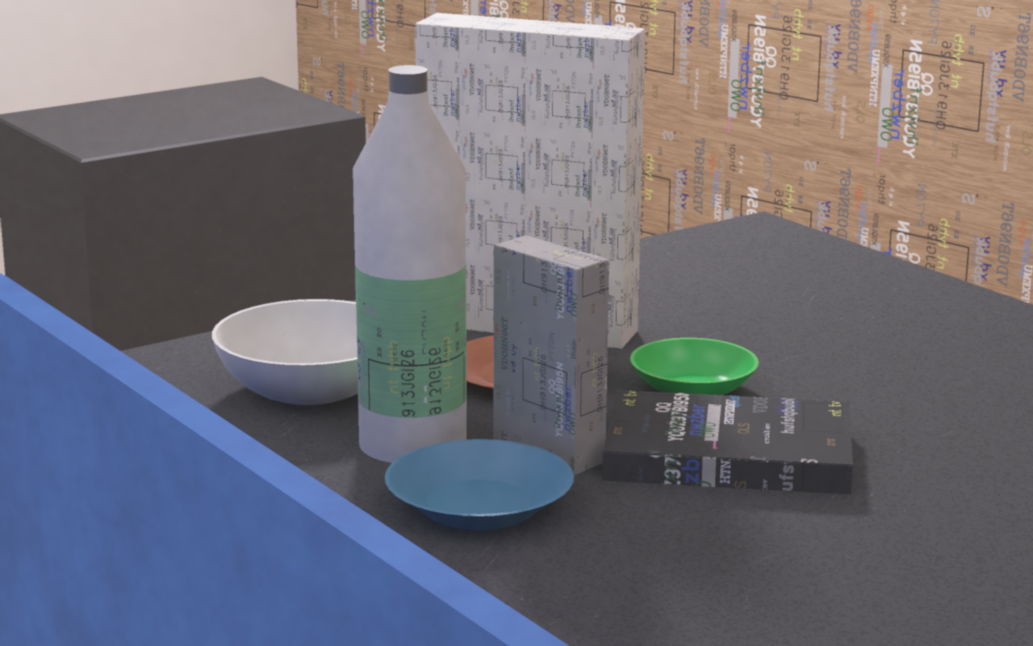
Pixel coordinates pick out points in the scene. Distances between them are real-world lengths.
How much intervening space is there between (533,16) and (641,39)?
316.5cm

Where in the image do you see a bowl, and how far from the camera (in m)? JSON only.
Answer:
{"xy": [293, 343], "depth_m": 1.854}

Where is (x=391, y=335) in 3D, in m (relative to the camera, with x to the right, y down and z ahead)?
(-0.098, 0.010, 1.618)

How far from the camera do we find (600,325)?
161.0 centimetres

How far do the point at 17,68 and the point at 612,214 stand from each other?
3.322 meters

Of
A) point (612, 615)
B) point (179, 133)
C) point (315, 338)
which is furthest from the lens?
point (179, 133)

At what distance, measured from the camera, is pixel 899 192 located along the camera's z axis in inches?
173.73

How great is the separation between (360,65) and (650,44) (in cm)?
97.4

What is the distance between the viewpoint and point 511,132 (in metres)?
1.871

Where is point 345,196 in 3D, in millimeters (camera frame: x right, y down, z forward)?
(-309, -229, 3736)

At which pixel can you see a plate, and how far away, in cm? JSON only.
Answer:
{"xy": [478, 482], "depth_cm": 160.9}

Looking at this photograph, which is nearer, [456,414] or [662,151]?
[456,414]

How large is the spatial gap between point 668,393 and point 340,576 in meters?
0.810

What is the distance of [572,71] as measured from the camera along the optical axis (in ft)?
6.013

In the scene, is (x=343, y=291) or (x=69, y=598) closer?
(x=69, y=598)

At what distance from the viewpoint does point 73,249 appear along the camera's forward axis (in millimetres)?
3510

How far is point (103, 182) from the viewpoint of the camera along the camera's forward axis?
3445mm

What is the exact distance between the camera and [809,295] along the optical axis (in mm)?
2050

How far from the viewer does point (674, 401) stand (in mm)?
1714
